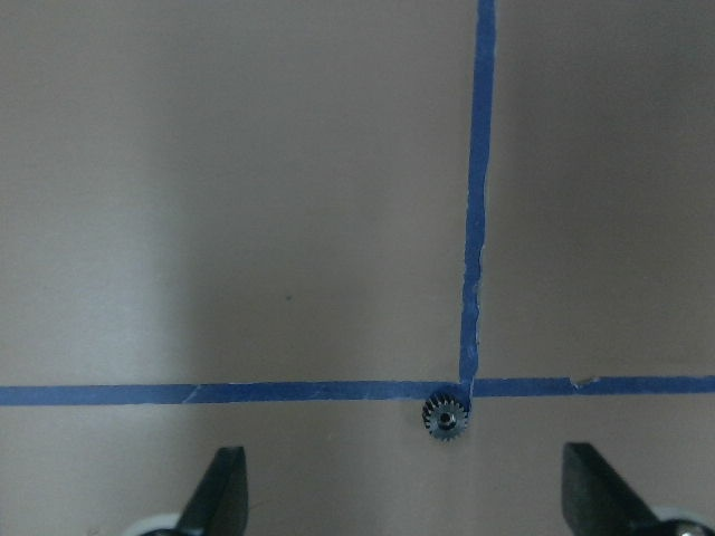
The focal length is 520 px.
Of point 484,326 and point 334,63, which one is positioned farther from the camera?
point 484,326

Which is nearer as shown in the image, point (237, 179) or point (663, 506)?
point (237, 179)

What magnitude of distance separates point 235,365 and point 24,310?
104 millimetres

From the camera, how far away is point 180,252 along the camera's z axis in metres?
0.250

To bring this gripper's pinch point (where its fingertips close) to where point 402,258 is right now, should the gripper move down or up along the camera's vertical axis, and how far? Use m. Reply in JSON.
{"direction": "up", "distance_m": 0.063}

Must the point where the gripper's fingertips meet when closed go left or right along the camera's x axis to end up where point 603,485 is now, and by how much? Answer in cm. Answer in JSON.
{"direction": "right", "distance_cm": 4.5}

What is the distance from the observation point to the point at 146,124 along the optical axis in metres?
0.241

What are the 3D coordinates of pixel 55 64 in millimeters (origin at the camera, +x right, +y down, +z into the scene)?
(-140, -93, 235)

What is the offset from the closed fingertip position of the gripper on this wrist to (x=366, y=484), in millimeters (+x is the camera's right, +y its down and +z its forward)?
(-9, 55, 111)

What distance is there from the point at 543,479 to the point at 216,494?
8.45 inches

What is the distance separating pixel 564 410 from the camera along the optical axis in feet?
0.896

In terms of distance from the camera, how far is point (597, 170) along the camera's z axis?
258 mm

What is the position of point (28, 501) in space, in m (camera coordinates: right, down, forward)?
(-0.169, 0.119, 0.260)

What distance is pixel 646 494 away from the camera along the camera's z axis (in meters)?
0.282

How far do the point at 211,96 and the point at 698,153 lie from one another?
0.242 meters

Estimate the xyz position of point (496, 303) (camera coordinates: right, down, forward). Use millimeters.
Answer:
(68, 18, 263)

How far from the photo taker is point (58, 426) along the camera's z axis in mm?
257

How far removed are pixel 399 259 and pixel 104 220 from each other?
14.3 cm

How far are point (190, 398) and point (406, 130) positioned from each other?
0.170 metres

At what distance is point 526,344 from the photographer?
267mm

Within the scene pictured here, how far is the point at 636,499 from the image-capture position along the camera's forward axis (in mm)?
113

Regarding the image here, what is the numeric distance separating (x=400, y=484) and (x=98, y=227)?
0.653ft

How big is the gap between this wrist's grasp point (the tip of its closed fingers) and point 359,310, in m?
0.106

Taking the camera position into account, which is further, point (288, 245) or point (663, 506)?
point (663, 506)

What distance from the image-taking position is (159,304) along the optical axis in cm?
25.2
